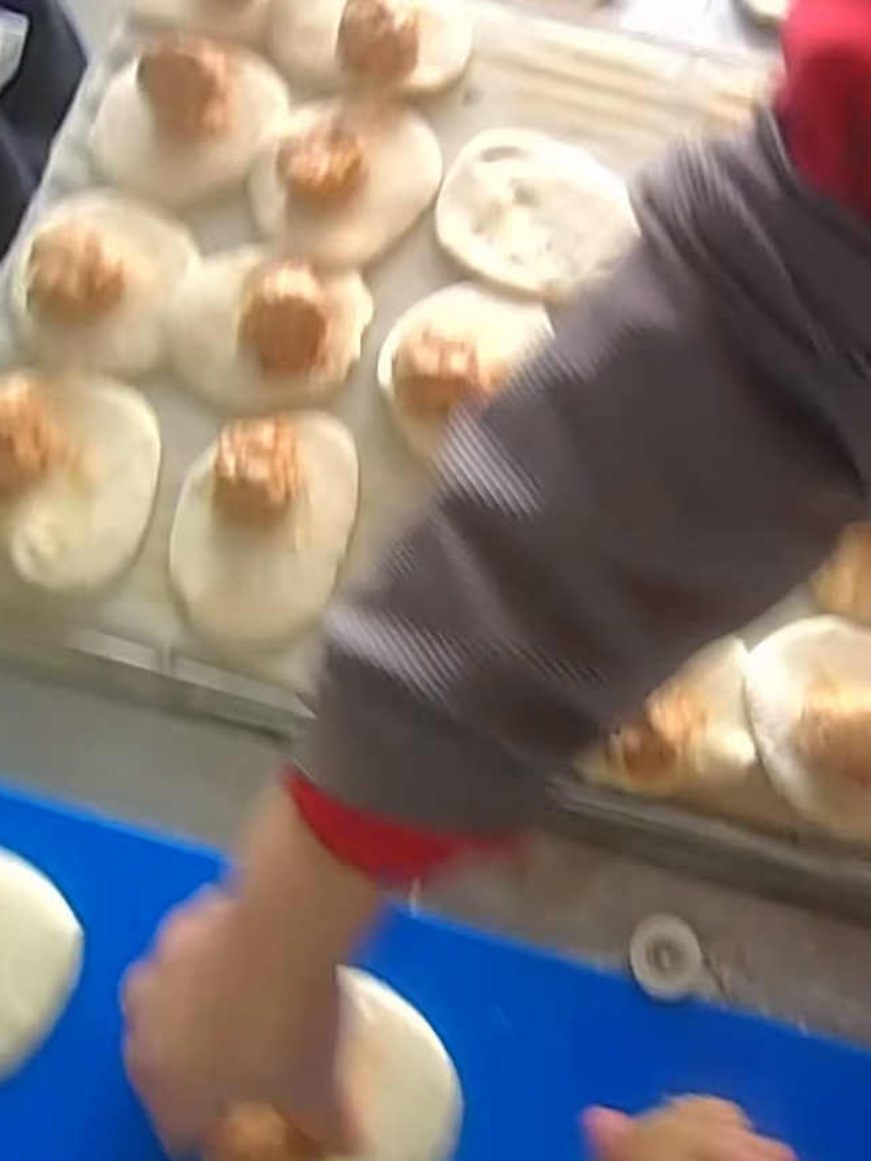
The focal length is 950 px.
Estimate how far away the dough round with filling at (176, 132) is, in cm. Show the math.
Endpoints: (234, 46), (138, 196)
Actual size ≈ 9.0 cm
Apparent size = √((234 - 138)² + (196 - 46)²) = 178 px
Depth = focal length · actual size / apparent size = 950 · 9.0 / 178 = 48.0 cm
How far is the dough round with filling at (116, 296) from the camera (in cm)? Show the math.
Endpoints: (122, 195), (57, 365)
Actual size ≈ 8.8 cm
Apparent size = √((122 - 57)² + (365 - 195)²) = 182 px
Depth = focal length · actual size / apparent size = 950 · 8.8 / 182 = 45.9 cm
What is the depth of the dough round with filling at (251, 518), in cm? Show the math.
Endpoints: (263, 417), (263, 653)
Actual size ≈ 10.6 cm
Apparent size = 653 - 417 = 236 px
Depth = focal length · actual size / apparent size = 950 · 10.6 / 236 = 42.7 cm
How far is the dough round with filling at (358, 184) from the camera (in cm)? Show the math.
Endpoints: (248, 183), (440, 183)
Actual size ≈ 9.6 cm
Apparent size = 440 - 248 = 192 px
Depth = focal length · actual size / apparent size = 950 · 9.6 / 192 = 47.5 cm
